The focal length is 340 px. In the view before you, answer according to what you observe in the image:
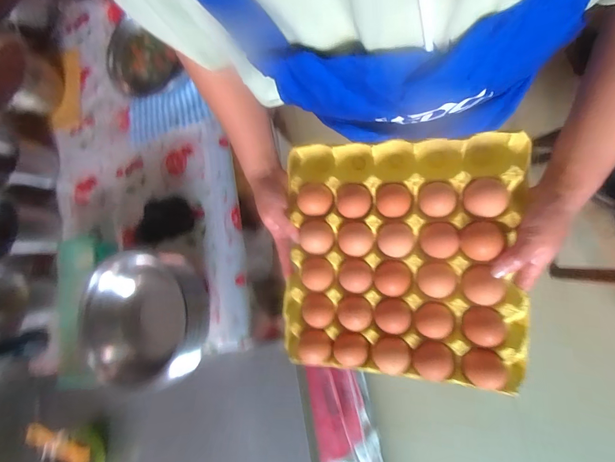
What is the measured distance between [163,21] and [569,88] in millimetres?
1212

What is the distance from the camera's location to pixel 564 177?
35.2cm

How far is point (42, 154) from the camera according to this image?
0.881 m

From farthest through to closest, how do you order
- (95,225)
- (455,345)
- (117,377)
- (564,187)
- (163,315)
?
(95,225)
(163,315)
(117,377)
(455,345)
(564,187)

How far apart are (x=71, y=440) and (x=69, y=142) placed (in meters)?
0.708

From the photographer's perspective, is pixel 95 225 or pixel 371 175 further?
pixel 95 225

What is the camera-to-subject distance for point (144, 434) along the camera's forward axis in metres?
0.746

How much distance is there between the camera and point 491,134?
0.376 m

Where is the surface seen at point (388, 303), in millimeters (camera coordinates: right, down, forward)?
(103, 93, 428)

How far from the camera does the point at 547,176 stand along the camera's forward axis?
0.369 meters

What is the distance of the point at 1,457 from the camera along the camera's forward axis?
708 mm

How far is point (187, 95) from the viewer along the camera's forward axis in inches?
30.22

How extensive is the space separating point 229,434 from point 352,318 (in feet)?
1.345

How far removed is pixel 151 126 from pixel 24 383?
0.671 meters

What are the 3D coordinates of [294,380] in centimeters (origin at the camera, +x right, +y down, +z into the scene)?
(-2.6, 30.6, 68.6)

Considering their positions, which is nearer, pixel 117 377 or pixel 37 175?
pixel 117 377

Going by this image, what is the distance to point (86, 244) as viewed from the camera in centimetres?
80.1

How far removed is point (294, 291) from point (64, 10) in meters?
0.958

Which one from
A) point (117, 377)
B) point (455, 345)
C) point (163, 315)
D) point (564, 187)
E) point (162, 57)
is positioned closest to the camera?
point (564, 187)

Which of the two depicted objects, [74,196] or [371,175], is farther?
[74,196]

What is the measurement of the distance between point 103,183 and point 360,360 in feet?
2.518

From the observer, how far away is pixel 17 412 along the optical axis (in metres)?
0.758

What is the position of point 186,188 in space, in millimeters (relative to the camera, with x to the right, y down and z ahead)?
(-268, -94, 745)
